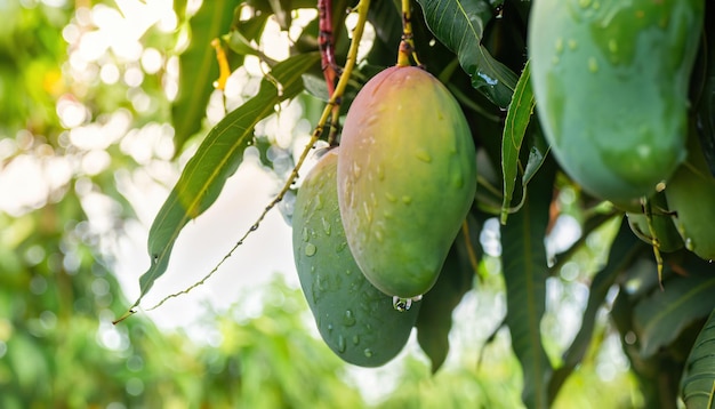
Would you mind estimating how wide the green mango at (404, 178) is (m)? Roughly is fine. Just the number. 0.06
How long do you think the green mango at (404, 178) is (m)? Roughly is fine. Just the number. 0.11
